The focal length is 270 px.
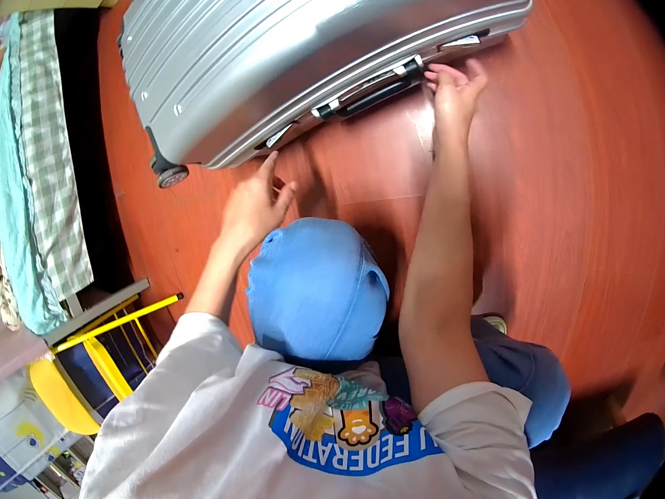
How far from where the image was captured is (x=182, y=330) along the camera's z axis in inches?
11.44

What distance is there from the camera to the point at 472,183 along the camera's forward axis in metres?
0.45

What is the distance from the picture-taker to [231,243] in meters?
0.30

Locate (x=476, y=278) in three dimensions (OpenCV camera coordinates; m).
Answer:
(0.298, 0.058, 0.504)

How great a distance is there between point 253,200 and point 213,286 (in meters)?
0.11

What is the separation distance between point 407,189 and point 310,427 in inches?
16.93

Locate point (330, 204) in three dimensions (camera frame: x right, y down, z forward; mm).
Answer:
(-4, -95, 576)

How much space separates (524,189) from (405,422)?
1.523 ft

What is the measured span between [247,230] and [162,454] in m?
0.25

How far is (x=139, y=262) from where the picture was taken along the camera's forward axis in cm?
100.9

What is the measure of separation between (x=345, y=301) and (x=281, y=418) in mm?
115

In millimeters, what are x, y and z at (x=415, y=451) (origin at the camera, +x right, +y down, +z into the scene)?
(74, 166, 172)

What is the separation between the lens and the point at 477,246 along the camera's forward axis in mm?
485

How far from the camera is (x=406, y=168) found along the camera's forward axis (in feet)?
1.60

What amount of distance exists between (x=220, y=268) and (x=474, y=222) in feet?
1.46

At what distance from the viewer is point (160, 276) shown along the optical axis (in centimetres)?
95.5

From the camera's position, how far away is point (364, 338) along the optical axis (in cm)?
29.2

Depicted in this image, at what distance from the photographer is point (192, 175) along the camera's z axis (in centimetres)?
70.1
